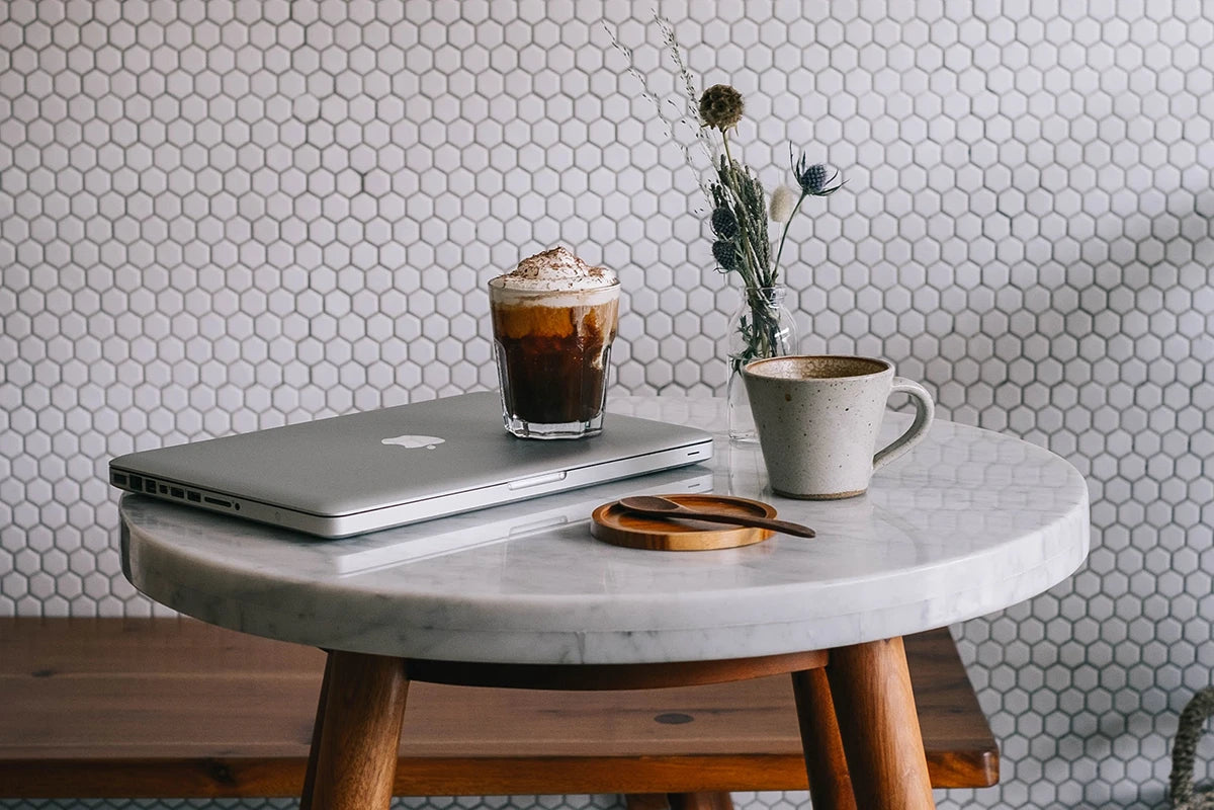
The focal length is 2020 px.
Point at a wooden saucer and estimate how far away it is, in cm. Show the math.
Pixel: (680, 529)
Endpoints: (590, 529), (775, 513)
Size in the image = sqrt((775 - 590)**2 + (529 - 513)**2) = 186 px
Real size ~ 10.7 cm
Distance = focal length * real size / size in the image = 2020 * 10.7 / 186 = 116.2 cm
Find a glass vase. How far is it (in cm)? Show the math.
Pixel: (752, 344)
Endpoints: (732, 439), (771, 287)
Size in the image = sqrt((771 - 732)**2 + (439 - 287)**2) = 157 px
Real size ~ 11.3 cm
Distance = focal length * real size / size in the image = 2020 * 11.3 / 157 = 145.4 cm
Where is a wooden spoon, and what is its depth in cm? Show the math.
Pixel: (709, 515)
Endpoints: (619, 500), (813, 535)
Size in the image = sqrt((813 - 619)**2 + (535 - 500)**2) = 197 px
Real size ~ 11.6 cm
Distance = focal length * real size / size in the image = 2020 * 11.6 / 197 = 118.9 cm
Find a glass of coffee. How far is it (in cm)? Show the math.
Pixel: (554, 345)
Endpoints: (552, 437), (557, 248)
Size in the image = sqrt((557 - 552)**2 + (437 - 248)**2) = 189 px
Real size ~ 12.5 cm
Distance = focal length * real size / size in the image = 2020 * 12.5 / 189 = 133.6 cm
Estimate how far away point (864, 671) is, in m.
1.191
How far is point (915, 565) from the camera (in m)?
1.110
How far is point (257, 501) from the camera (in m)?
1.195
